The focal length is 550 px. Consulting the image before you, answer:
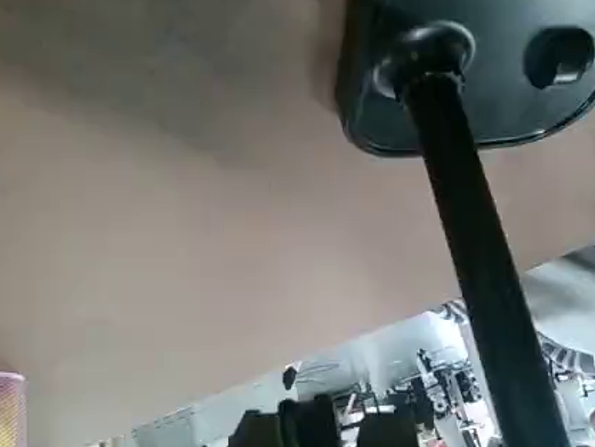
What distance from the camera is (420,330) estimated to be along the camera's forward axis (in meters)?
3.65

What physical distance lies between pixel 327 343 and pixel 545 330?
0.959 feet

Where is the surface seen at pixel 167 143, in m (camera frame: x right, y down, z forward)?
(-0.054, -0.033, 0.243)

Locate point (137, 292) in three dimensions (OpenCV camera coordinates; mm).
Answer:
(-105, 46, 379)

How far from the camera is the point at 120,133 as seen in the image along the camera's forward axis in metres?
0.23

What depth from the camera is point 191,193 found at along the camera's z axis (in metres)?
0.28

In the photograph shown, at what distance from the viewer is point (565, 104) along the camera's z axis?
9.58 inches

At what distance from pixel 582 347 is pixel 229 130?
62.6 cm

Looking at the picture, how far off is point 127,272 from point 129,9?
0.657 feet

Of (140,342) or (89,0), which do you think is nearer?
(89,0)

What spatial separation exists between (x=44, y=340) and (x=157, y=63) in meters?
0.29

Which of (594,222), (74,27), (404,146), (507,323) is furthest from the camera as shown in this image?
(594,222)

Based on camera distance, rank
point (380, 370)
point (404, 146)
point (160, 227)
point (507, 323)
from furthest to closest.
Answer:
point (380, 370)
point (160, 227)
point (404, 146)
point (507, 323)

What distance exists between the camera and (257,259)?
0.37 metres

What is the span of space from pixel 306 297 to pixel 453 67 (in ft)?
1.00

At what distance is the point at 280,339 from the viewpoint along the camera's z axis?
1.879 feet

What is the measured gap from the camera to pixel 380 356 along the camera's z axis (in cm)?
399.6

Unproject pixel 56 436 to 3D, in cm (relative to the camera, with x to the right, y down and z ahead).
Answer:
(-31.6, 28.1, 74.7)

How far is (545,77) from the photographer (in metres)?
0.21

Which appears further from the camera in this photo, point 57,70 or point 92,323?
point 92,323

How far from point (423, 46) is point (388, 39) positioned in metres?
0.01

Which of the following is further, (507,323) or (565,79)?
(565,79)

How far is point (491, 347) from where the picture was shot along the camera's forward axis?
0.518 ft
